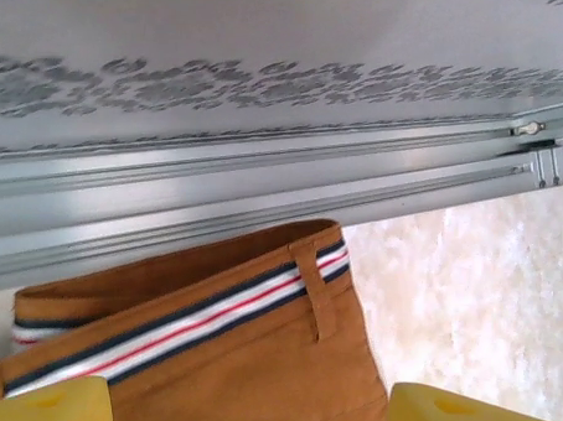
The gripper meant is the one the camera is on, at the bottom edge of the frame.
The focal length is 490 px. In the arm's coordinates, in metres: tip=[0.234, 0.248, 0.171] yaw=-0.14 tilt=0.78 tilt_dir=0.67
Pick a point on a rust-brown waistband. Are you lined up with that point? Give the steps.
Rust-brown waistband: at (220, 316)
Spot straight below the gripper: (73, 329)
Offset right in the image ≈ 0.066 m
Offset up in the image ≈ 0.002 m
Image right, in the arm's axes = (cos(yaw), sin(yaw)) = (cos(-0.14), sin(-0.14)) = (0.990, -0.140)
Image up, in the arm's axes = (-sin(yaw), cos(yaw)) = (0.140, 0.990)
Move = offset right · image right + offset up · image up = 0.066 · (0.990, -0.140) + 0.002 · (0.140, 0.990) = (0.066, -0.007) m
New position = tip + move = (0.234, 0.248) + (0.066, -0.007) = (0.300, 0.241) m
Length of the move = √(0.066² + (-0.007)²) = 0.066 m
Lined up (within 0.02 m)? 0.066 ≥ 0.02, so no
